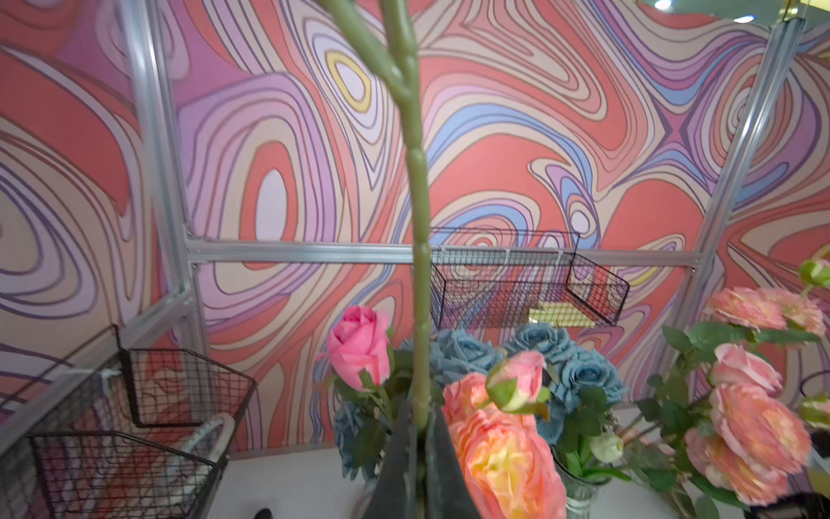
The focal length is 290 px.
Q1. If the hot-pink rose at (359,341) were pushed straight toward the leaf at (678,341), which way would it move from the camera's view, right or left?
A1. right

Q2. If the arm drove the camera straight at either of the hot-pink rose at (359,341) or the leaf at the same speed, which would leave more time to stop before impact?
A2. the leaf

Q3. Is the list [the leaf, the hot-pink rose at (359,341)] already sorted by image x from smallest to largest, with x growing rightward?
A3. no

Q4. Moving at the same steady speed straight from the camera, which could the gripper reach last, the hot-pink rose at (359,341) or the leaf?
A4. the leaf

